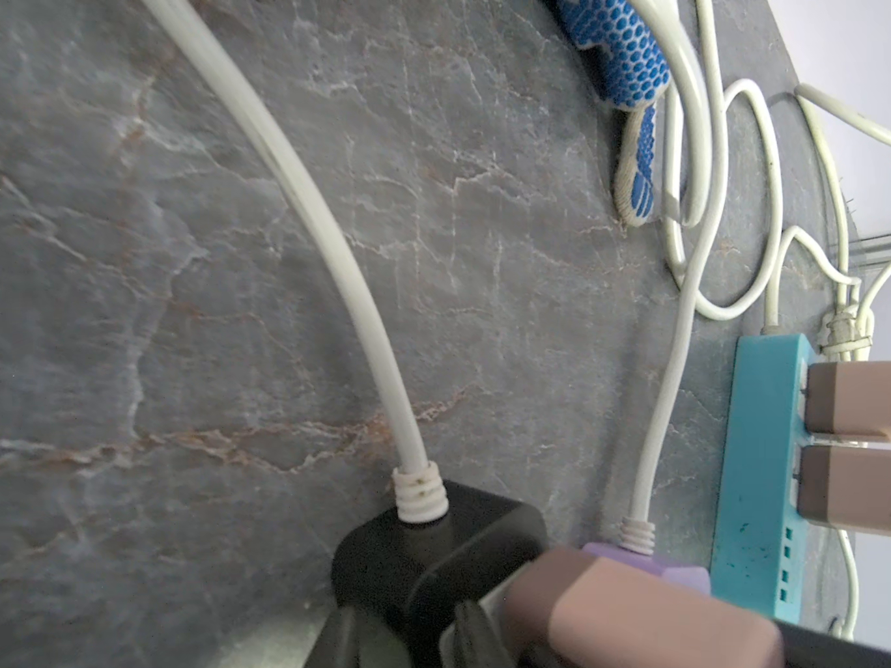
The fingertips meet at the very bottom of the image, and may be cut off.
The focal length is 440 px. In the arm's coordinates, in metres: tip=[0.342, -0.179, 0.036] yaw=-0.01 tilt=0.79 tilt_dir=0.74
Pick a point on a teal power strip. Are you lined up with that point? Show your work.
Teal power strip: at (757, 474)
Going straight down, the gripper lands at: (392, 638)
Error right in the image ≈ 0.264 m
Error up in the image ≈ 0.009 m
Image right, in the arm's axes = (cos(yaw), sin(yaw)) = (cos(-0.01), sin(-0.01)) = (1.000, -0.010)
Image up, in the arm's axes = (-sin(yaw), cos(yaw)) = (0.010, 1.000)
Move = error right · image right + error up · image up = 0.264 · (1.000, -0.010) + 0.009 · (0.010, 1.000) = (0.264, 0.006) m
Goal = tip + move = (0.342, -0.179) + (0.264, 0.006) = (0.606, -0.173) m
Length of the move = √(0.264² + 0.006²) = 0.264 m
Lined up (within 0.02 m)? 0.264 ≥ 0.02, so no
